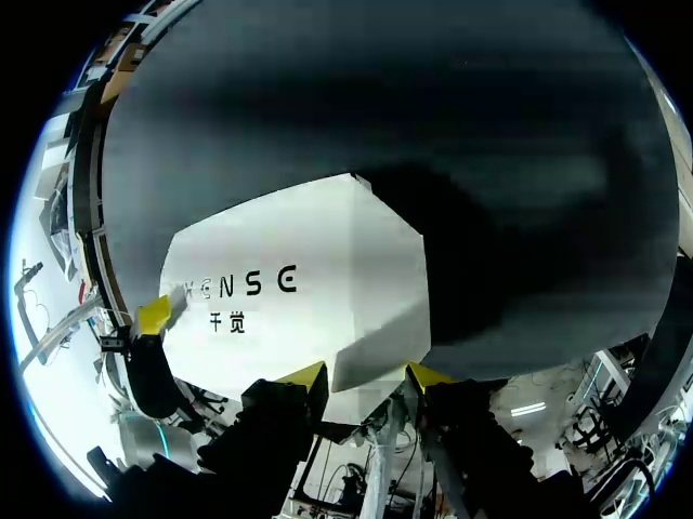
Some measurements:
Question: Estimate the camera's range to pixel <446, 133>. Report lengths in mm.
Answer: Maybe 132 millimetres.

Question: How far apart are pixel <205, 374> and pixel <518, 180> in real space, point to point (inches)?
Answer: approx 11.3 inches

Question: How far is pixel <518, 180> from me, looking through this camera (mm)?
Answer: Depth: 131 millimetres.

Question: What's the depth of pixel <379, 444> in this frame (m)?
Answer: Approximately 0.841 metres.

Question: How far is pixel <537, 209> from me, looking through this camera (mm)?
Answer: I'd say 134 millimetres.

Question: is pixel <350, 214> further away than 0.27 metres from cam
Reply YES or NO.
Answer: NO

